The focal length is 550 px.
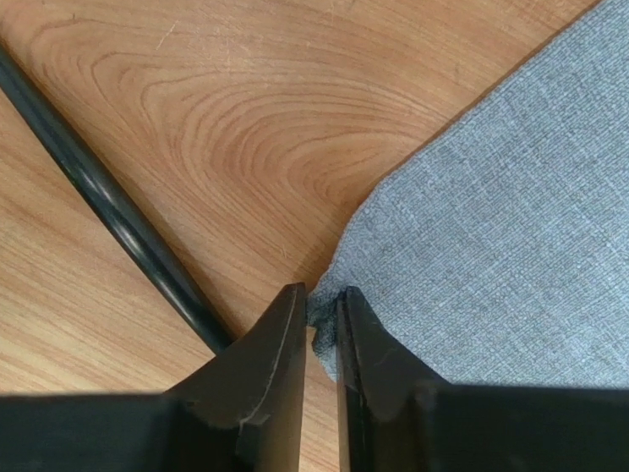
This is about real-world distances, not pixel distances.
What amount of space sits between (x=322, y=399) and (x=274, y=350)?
0.235 ft

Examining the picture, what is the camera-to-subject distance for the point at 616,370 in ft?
0.514

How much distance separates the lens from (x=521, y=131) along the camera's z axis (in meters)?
0.138

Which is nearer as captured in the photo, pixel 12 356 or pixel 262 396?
pixel 262 396

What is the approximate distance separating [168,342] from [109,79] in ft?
0.243

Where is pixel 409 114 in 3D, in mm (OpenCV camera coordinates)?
(24, -31, 138)

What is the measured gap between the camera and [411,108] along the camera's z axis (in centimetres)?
13.7

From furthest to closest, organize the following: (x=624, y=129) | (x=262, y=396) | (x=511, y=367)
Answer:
(x=511, y=367), (x=624, y=129), (x=262, y=396)

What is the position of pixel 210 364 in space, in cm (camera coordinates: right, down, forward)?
(-1.8, 2.2, 9.2)

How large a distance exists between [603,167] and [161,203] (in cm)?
11.6

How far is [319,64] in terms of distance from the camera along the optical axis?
0.443 ft

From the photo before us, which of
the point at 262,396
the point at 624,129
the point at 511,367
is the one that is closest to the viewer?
the point at 262,396

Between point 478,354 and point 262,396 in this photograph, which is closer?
point 262,396

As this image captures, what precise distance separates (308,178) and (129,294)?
0.199 ft

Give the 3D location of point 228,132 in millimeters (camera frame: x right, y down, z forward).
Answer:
(-22, -27, 141)

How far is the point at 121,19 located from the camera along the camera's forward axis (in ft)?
0.438

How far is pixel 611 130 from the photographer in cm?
13.7

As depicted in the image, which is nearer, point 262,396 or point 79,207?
point 262,396

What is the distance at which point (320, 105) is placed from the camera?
138 millimetres

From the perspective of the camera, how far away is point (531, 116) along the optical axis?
137 millimetres

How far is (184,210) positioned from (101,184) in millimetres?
22

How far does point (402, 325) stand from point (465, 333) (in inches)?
0.72

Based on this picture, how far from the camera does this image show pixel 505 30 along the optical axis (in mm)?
131
